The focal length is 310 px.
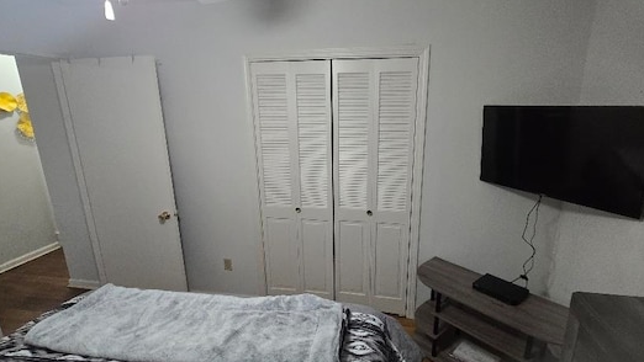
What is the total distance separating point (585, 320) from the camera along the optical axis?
871 millimetres

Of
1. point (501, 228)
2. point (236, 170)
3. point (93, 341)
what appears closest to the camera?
point (93, 341)

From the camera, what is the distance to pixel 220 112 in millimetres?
2432

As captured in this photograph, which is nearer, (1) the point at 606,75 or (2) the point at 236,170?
(1) the point at 606,75

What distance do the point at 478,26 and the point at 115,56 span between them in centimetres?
264

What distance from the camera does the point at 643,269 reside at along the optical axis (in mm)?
1301

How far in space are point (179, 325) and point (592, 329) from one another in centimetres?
153

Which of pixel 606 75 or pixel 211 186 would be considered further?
pixel 211 186

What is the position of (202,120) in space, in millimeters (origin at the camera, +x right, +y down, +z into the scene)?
(-911, -468, 2476)

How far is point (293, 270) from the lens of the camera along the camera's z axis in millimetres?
2586

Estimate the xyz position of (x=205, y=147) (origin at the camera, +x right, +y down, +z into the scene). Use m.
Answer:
(-0.91, -0.26, 2.52)

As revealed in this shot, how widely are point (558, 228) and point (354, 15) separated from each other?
1973 millimetres

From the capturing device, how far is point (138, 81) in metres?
2.41

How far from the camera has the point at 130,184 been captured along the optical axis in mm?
2598

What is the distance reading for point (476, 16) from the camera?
74.8 inches

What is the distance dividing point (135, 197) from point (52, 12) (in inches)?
57.3

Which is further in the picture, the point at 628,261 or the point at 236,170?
the point at 236,170

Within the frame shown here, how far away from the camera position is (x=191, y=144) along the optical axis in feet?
8.34

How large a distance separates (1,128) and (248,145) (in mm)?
2946

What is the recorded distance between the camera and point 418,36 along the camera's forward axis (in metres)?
2.01

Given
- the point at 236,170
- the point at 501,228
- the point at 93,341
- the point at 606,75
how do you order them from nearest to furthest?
the point at 93,341, the point at 606,75, the point at 501,228, the point at 236,170

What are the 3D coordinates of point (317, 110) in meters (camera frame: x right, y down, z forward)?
(-0.02, -0.51, 2.25)

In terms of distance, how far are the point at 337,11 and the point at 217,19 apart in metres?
0.87
